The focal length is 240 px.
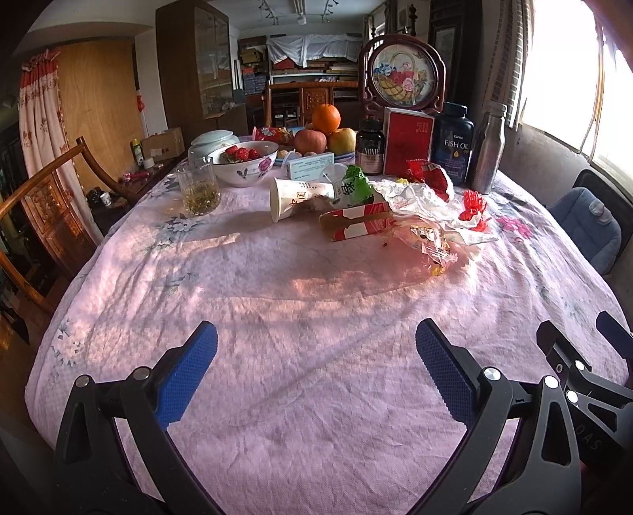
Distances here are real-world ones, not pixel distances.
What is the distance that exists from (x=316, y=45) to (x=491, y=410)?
5.317 m

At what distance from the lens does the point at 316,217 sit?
1.197ft

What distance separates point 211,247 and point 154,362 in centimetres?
17.5

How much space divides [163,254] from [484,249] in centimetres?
47.1

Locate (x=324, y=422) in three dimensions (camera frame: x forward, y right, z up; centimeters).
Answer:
(15.4, 0.5, -12.8)

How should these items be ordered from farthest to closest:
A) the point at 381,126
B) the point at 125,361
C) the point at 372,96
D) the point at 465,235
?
the point at 372,96 > the point at 381,126 > the point at 465,235 > the point at 125,361

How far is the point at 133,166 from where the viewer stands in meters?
1.708

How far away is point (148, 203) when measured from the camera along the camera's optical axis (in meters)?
0.392

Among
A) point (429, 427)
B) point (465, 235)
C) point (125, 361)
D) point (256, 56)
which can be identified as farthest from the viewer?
point (256, 56)

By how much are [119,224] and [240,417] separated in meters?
0.417

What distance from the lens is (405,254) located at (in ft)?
0.981

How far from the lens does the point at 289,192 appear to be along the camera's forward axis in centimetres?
30.6

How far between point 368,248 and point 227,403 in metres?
0.239

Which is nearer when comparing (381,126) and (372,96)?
(381,126)

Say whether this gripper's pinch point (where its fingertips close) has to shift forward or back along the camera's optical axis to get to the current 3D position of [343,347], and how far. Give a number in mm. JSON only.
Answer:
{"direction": "forward", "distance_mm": 75}

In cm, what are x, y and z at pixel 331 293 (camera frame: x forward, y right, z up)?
(25.4, 1.5, -4.2)

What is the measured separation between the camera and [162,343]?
199 millimetres

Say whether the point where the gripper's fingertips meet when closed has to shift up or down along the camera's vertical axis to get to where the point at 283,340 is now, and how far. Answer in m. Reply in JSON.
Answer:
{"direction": "down", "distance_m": 0.044}

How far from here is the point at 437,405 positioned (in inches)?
6.10

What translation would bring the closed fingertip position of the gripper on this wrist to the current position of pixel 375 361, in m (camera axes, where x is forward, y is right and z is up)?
(0.062, 0.051, -0.059)

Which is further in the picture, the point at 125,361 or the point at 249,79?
the point at 249,79

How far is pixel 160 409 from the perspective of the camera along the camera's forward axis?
0.172 ft

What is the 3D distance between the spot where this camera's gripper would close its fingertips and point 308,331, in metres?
0.096

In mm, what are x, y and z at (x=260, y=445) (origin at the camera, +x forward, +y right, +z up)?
(137, -42, -143)

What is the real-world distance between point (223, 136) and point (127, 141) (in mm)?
1988

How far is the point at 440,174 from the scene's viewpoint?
0.361m

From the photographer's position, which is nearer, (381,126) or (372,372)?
(372,372)
